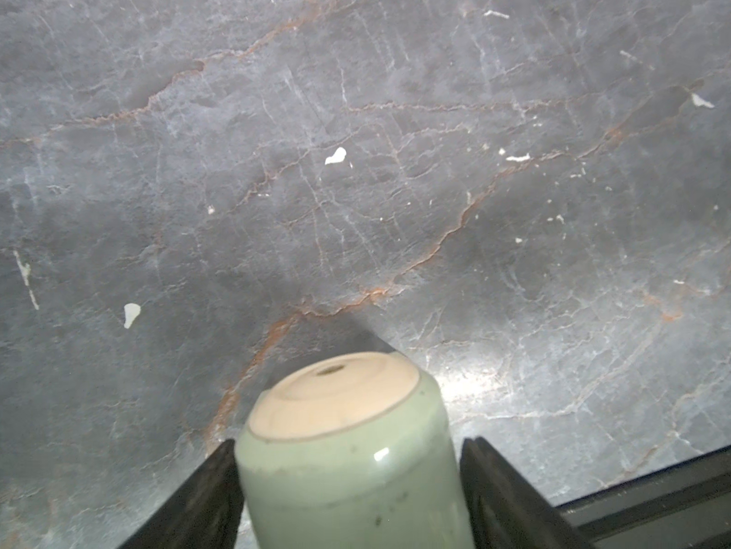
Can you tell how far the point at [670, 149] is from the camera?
19 cm
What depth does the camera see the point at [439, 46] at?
16 cm
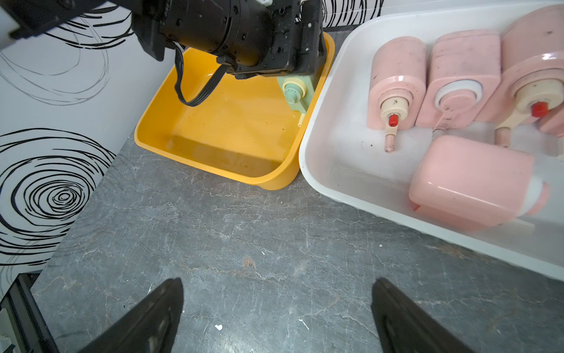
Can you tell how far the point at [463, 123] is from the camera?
23 cm
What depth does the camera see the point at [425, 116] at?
24 cm
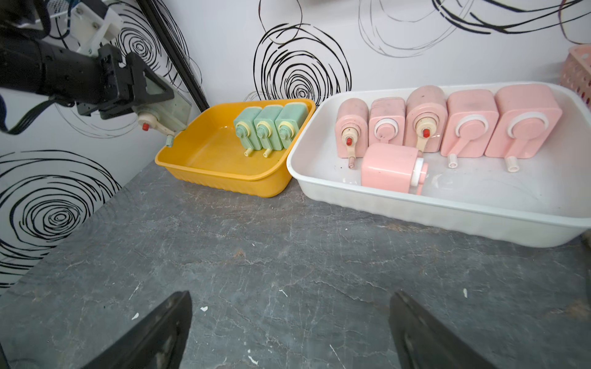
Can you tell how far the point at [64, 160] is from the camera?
53 cm
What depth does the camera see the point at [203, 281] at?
32 cm
